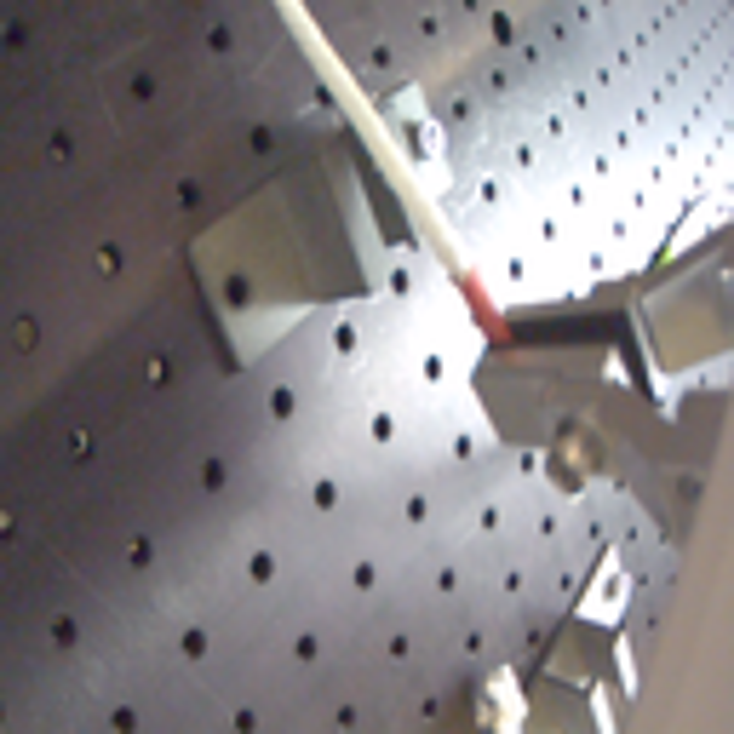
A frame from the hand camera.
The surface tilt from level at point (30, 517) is 0°.
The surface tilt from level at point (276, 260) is 2°.
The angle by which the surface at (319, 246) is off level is 89°.
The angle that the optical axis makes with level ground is 55°.
